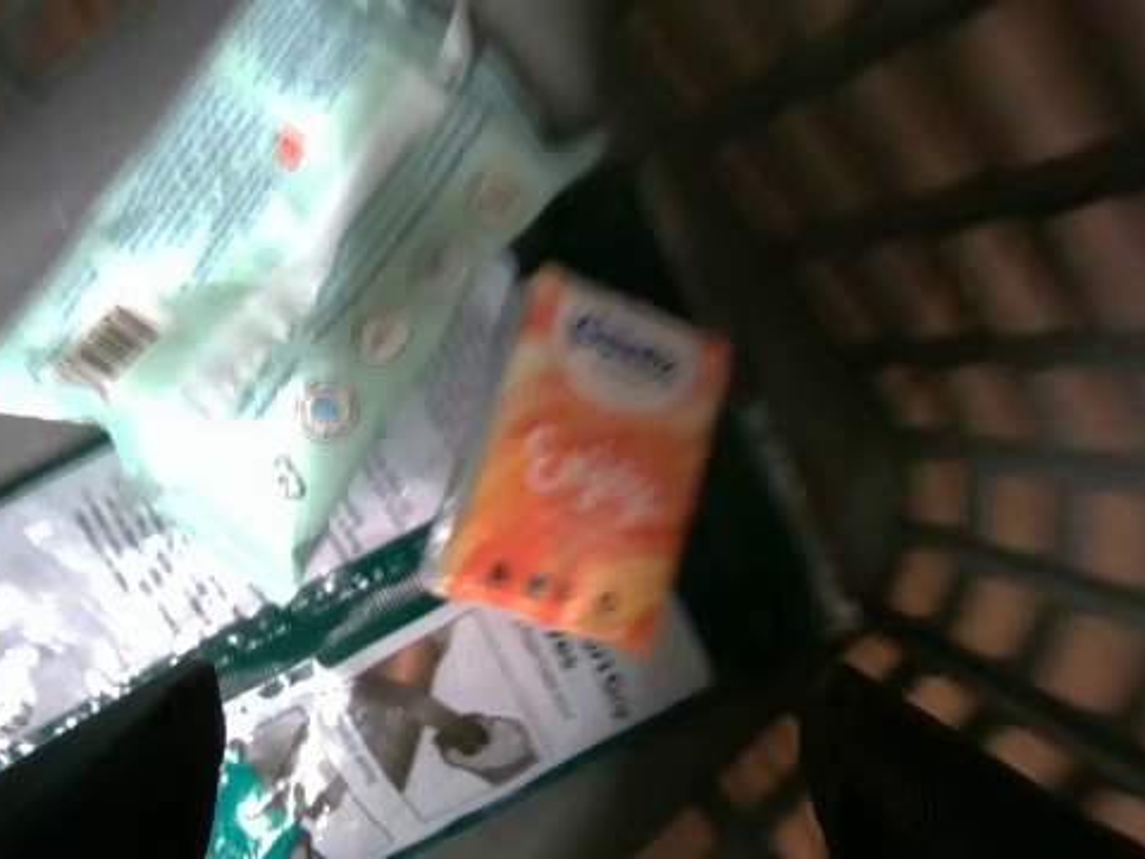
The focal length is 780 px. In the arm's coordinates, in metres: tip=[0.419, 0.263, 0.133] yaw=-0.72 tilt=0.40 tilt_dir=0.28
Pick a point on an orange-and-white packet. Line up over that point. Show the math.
Orange-and-white packet: at (561, 552)
Spot straight below the gripper: (429, 554)
Gap right in the image ≈ 0.028 m
Gap up in the image ≈ 0.000 m
Image right, in the arm's axes = (cos(yaw), sin(yaw)) = (cos(-0.72), sin(-0.72)) = (0.752, -0.659)
Image up, in the arm's axes = (-sin(yaw), cos(yaw)) = (0.659, 0.752)
Move = gap right * image right + gap up * image up = 0.028 * (0.752, -0.659) + 0.000 * (0.659, 0.752) = (0.021, -0.018) m
Target = tip + move = (0.419, 0.263) + (0.021, -0.018) = (0.440, 0.245) m
Length of the move = sqrt(0.021^2 + (-0.018)^2) = 0.028 m
Lined up already (within 0.02 m)? 0.028 >= 0.02, so no
